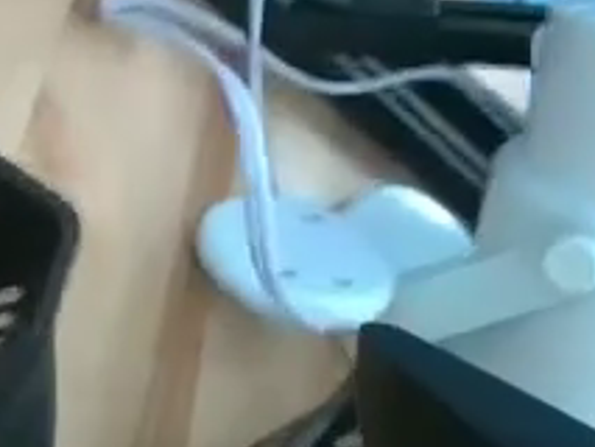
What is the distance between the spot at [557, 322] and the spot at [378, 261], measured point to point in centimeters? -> 5.9
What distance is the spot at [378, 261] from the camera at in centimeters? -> 32.3
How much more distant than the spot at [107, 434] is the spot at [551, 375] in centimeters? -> 4.9
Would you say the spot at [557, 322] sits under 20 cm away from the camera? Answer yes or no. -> no
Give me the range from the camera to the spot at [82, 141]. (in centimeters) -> 29.3
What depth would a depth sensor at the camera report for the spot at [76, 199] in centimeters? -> 28.2
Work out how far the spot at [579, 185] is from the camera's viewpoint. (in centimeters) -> 29.2
